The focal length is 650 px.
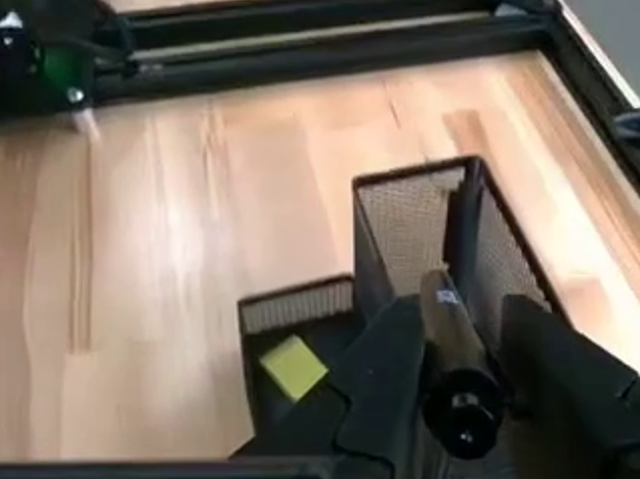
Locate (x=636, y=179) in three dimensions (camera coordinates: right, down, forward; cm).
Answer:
(18.9, -3.6, 36.6)

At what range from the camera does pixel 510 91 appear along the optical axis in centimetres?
42.5

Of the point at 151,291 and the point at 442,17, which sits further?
the point at 442,17

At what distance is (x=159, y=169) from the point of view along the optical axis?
0.39 m

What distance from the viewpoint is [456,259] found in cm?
24.7

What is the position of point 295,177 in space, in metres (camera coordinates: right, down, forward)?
(-0.013, -0.037, 0.384)

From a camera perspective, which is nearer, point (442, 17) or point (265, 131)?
point (265, 131)

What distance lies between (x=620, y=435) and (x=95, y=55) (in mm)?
410

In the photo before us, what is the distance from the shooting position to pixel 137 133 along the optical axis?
0.41 m

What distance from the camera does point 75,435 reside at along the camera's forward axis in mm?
296

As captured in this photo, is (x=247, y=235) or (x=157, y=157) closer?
(x=247, y=235)

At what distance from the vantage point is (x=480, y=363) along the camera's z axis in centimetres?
8.5

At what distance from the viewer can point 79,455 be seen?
0.29 m

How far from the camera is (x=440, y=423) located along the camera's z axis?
0.08 meters

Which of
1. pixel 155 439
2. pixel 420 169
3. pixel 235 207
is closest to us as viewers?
pixel 420 169

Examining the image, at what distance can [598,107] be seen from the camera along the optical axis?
1.282 ft

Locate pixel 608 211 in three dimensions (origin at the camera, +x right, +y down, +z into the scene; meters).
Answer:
(0.167, -0.016, 0.359)

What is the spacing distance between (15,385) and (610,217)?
0.32 m

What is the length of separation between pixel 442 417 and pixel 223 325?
0.25 m

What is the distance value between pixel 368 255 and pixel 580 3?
6.258 feet

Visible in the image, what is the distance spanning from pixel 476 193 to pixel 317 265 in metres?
0.12

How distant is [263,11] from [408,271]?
0.28 meters

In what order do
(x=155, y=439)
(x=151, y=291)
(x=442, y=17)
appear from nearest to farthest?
(x=155, y=439) → (x=151, y=291) → (x=442, y=17)
